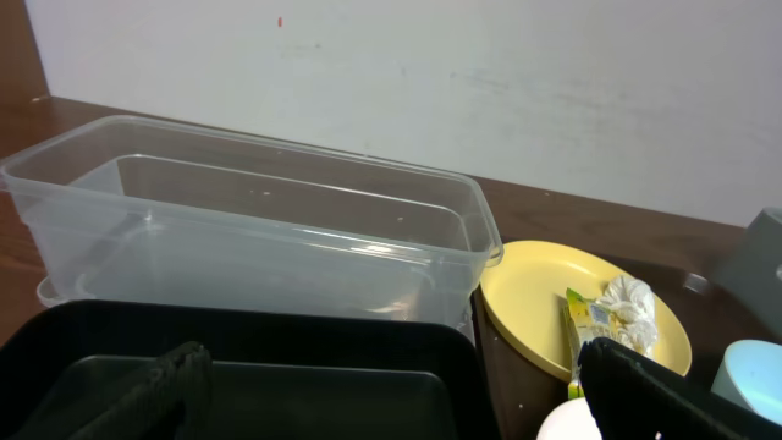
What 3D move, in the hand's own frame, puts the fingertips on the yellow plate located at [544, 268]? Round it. The hand-frame displacement from the fingertips to the yellow plate located at [544, 268] is 16 centimeters right, 16 centimeters down and 29 centimeters forward.
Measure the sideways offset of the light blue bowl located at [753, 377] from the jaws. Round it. Roughly 28 centimeters right for the light blue bowl located at [753, 377].
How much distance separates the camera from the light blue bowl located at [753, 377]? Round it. About 31 centimeters from the camera.
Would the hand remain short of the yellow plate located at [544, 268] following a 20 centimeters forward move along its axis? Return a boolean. True
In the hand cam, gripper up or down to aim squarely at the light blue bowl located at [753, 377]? Nudge it down.
